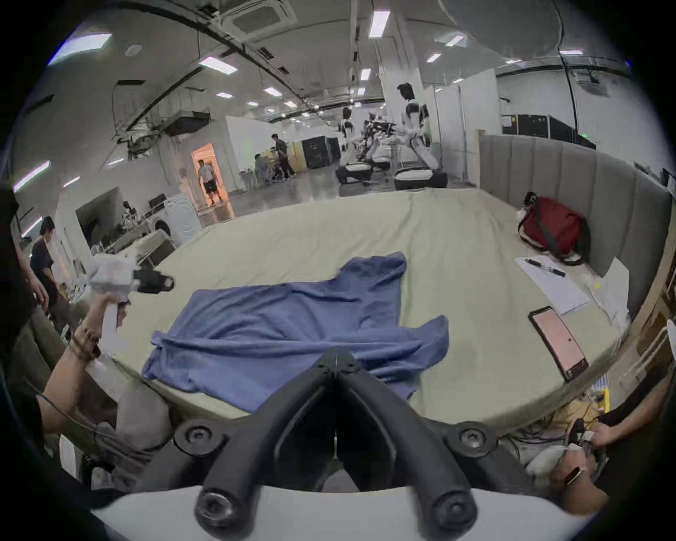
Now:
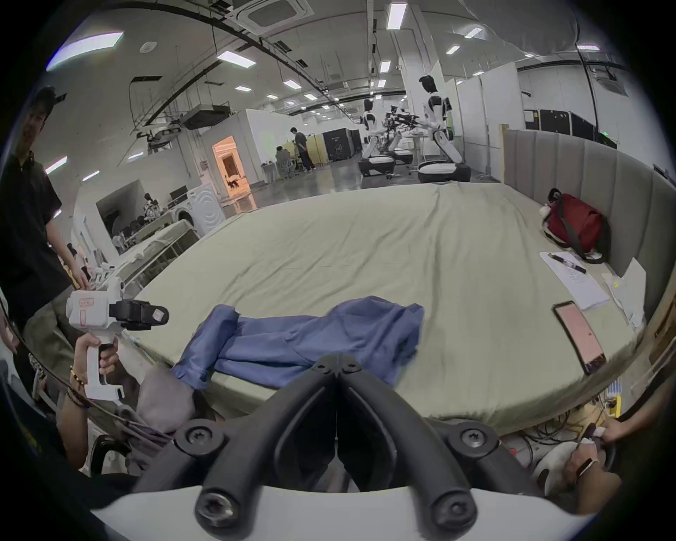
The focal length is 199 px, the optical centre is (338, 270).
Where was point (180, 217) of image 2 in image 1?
[156, 226]
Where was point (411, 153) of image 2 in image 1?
[388, 160]
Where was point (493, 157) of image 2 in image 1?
[470, 162]
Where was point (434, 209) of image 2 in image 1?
[407, 216]
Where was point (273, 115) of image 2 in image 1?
[253, 122]
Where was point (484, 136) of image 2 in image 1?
[461, 142]
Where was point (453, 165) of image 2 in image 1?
[430, 171]
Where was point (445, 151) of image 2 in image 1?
[422, 158]
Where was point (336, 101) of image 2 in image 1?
[316, 109]
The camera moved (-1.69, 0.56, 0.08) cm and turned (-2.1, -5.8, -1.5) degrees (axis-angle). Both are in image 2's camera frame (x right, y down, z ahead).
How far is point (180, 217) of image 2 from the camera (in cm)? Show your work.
In image 1: (156, 226)
Lens distortion: too large to triangulate
Estimated depth ~ 228.9 cm
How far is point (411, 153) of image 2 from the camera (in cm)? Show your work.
In image 1: (388, 160)
Lens distortion: too large to triangulate
Estimated depth ~ 401.6 cm
